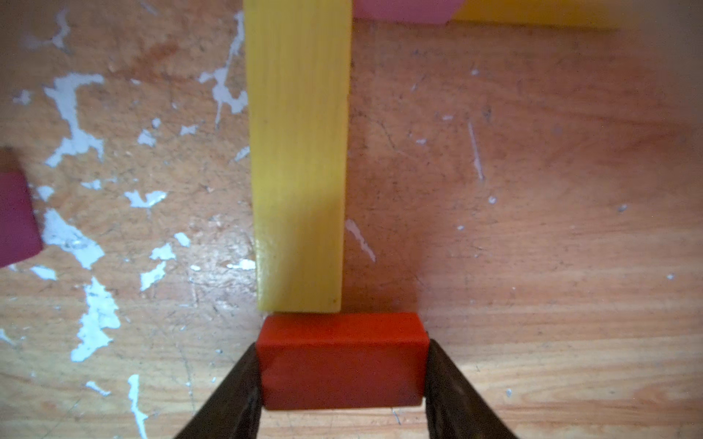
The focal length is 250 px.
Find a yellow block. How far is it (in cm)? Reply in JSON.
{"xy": [298, 32], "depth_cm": 7.0}
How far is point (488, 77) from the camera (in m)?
0.087
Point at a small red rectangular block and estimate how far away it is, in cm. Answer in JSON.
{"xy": [333, 360], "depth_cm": 8.5}
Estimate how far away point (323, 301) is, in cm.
8.6
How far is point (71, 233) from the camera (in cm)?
9.4
